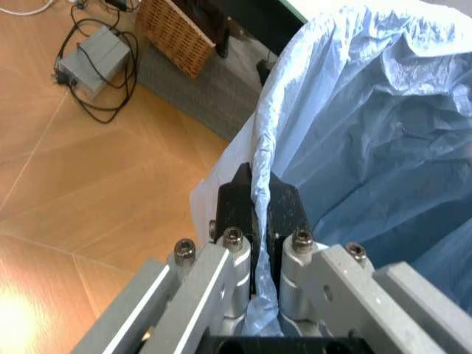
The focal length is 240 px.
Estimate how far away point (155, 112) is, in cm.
101.9
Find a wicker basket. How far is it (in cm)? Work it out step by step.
Location: (167, 27)
Edges: (159, 48), (189, 18)
Span in the image = √((189 − 159)² + (48 − 18)²) = 42 px
True span ≈ 17.1 cm
Depth = focal length × true span ÷ span in the image = 240 × 17.1 ÷ 42 = 97.7 cm
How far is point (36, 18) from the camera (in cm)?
89.3
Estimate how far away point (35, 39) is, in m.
0.863
